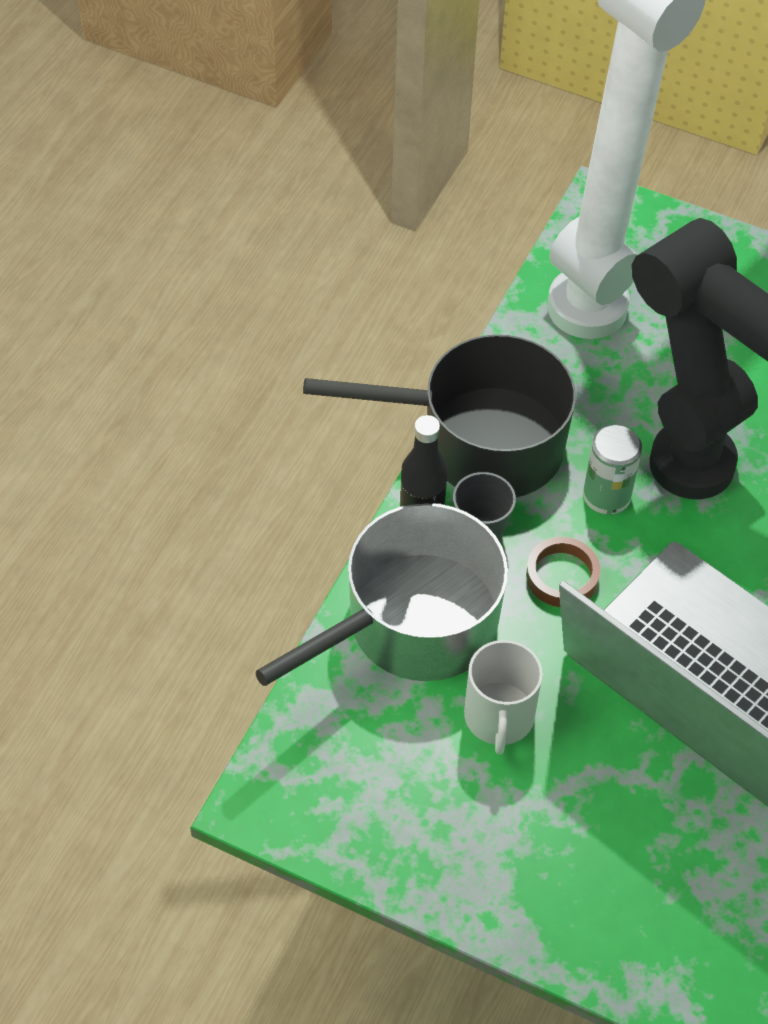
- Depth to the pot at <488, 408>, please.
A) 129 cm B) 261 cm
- B)
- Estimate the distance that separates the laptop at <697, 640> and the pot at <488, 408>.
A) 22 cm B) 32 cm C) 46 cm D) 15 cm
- C)
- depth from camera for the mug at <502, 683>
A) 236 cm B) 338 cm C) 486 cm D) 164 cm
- A)
